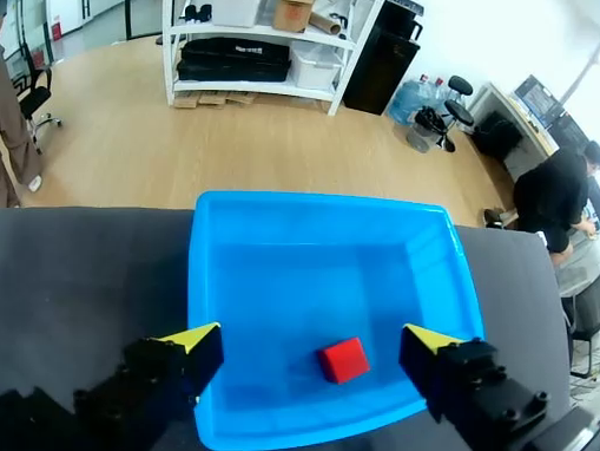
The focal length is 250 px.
> Does pixel (374, 435) sit beyond the 7.9 centimeters mark from the camera?
Yes.
> How far does the blue plastic box at (323, 200) lie from the point of view of this shot?
18.3 centimeters.
> Next: depth of pixel (106, 148) minus depth of the red cube at (342, 361).
92.3 centimeters.
> Distance of pixel (196, 233) from camera < 10 centimeters?
No.
> Camera-to-pixel (402, 410) range?
11.7 centimeters.
